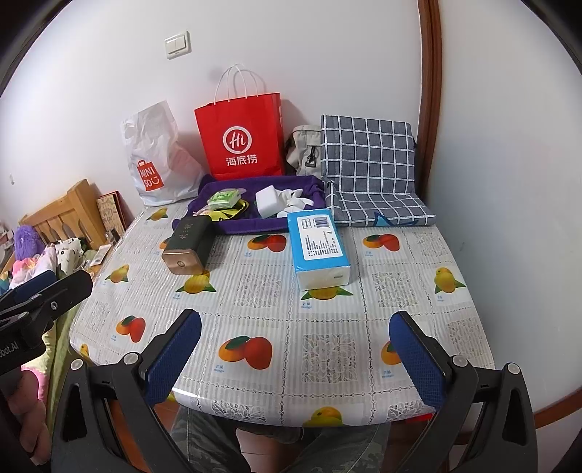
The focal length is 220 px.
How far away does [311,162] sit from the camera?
60.9 cm

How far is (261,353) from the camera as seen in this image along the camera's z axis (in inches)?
12.05

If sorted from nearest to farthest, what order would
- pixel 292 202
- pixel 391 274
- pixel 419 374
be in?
pixel 419 374
pixel 391 274
pixel 292 202

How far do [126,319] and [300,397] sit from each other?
1.199 ft

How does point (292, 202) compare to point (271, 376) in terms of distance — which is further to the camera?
point (292, 202)

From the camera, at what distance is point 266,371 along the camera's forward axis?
0.29 m

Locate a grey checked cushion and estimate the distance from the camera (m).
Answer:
(371, 170), 0.555 m

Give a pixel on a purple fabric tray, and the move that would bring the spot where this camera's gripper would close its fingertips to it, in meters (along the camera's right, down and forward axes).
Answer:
[239,224], offset (-0.125, -0.088, 0.355)

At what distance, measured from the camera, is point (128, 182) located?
0.75m

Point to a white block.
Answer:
(268, 201)

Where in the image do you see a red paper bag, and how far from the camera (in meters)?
[239,141], 0.572 meters

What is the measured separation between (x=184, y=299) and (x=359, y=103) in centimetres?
73.2

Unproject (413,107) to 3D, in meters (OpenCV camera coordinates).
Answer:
(0.401, -0.479, 0.581)

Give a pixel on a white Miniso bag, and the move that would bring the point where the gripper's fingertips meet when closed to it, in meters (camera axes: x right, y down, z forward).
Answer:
[156,156], offset (-0.391, -0.292, 0.370)

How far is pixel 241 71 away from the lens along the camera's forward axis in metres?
0.52

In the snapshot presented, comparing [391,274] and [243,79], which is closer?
[391,274]

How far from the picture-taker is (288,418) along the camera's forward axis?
9.32 inches

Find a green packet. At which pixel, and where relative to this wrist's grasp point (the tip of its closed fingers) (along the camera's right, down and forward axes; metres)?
(221, 198), offset (-0.187, -0.161, 0.401)

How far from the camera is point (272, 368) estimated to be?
0.952 ft

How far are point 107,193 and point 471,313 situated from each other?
1.38 m

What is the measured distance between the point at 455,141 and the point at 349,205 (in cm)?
41.1

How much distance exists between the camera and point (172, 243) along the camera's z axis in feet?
1.33

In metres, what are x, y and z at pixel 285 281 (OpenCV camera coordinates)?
(-0.019, 0.061, 0.406)
